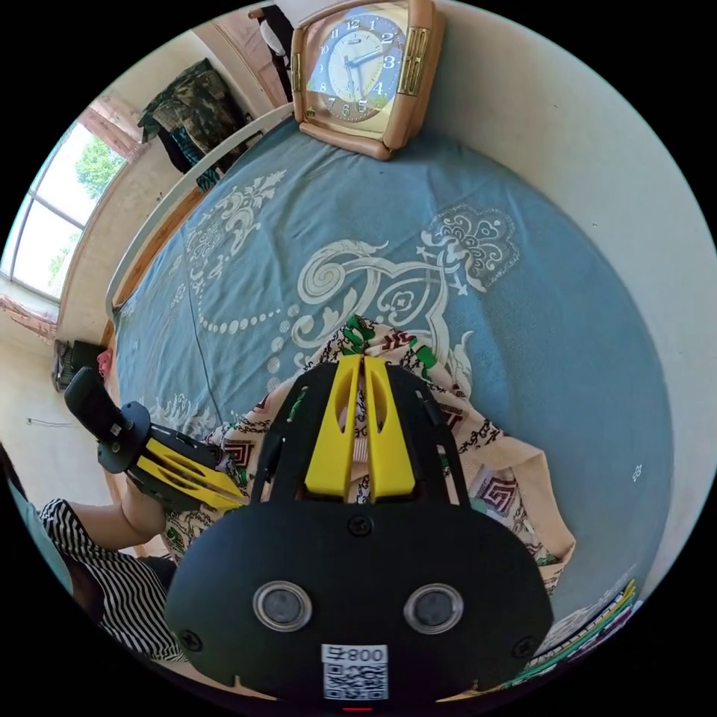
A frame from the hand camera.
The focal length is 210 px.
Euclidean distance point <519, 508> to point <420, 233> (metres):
0.338
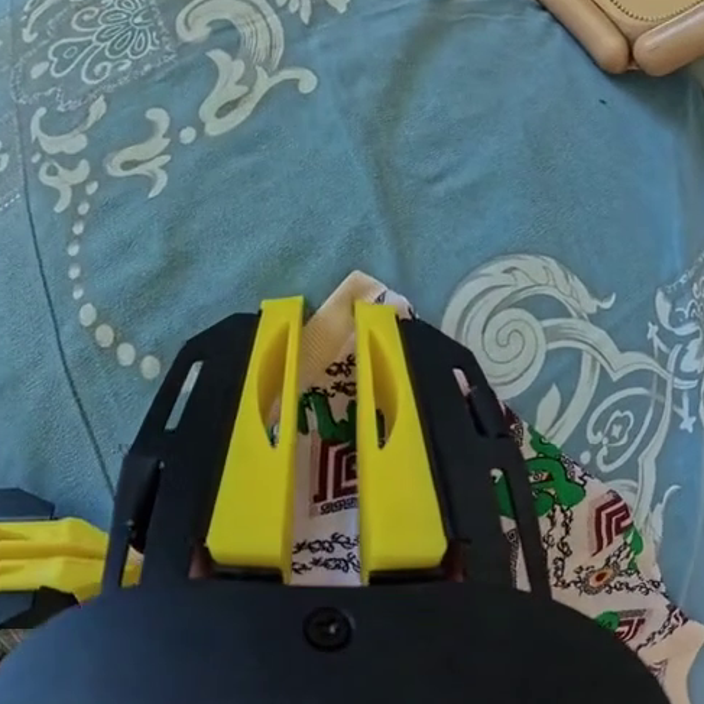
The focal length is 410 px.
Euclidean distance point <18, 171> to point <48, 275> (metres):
0.087
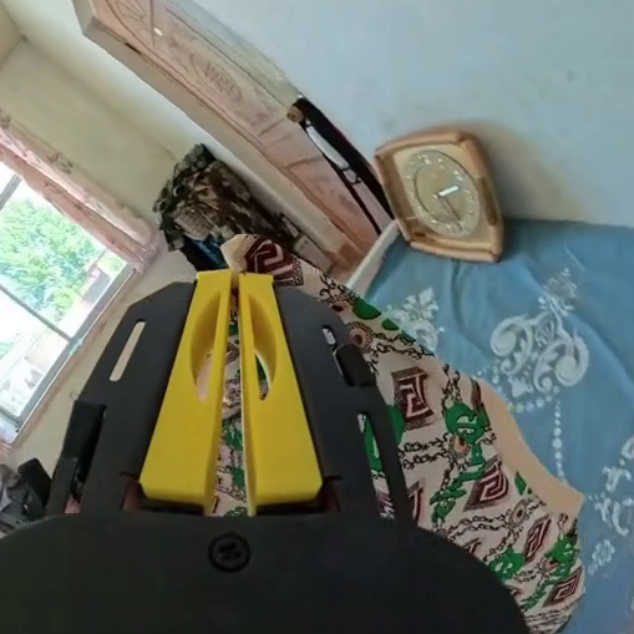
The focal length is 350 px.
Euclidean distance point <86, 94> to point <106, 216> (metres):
1.237
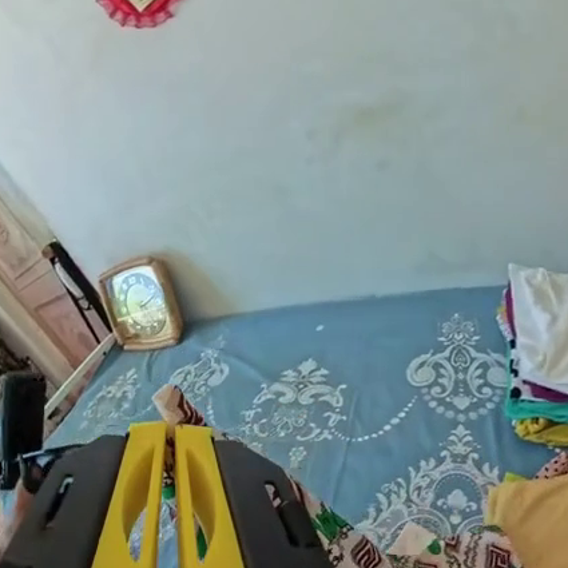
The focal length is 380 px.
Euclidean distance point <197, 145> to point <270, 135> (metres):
0.256
